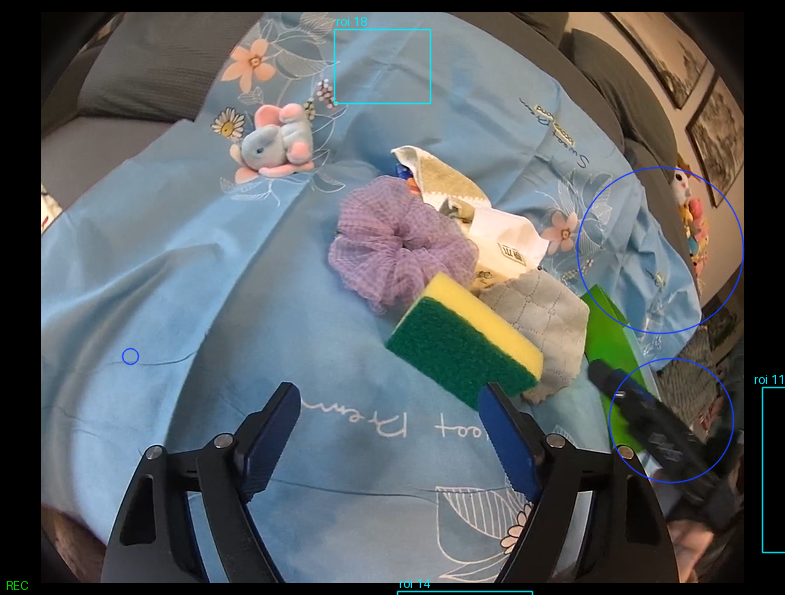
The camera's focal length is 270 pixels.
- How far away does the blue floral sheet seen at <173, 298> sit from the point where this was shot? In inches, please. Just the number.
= 5.4
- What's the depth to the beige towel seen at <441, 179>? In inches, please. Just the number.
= 13.2
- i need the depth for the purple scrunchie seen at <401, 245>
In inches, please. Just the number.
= 8.3
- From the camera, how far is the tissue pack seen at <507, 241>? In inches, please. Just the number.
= 10.7
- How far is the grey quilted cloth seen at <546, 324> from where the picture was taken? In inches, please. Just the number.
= 9.7
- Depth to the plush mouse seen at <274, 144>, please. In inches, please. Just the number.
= 10.8
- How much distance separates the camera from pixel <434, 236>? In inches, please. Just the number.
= 8.2
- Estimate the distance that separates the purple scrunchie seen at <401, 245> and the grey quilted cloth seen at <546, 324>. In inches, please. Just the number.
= 6.7
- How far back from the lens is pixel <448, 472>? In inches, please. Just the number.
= 5.8
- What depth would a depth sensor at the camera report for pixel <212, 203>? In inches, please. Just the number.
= 8.9
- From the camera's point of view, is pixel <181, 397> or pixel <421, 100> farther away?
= pixel <421, 100>
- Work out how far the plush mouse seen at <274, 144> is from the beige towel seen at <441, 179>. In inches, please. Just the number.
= 9.0
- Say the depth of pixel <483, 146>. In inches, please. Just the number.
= 13.1
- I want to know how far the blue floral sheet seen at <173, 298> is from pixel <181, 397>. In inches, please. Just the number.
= 3.0
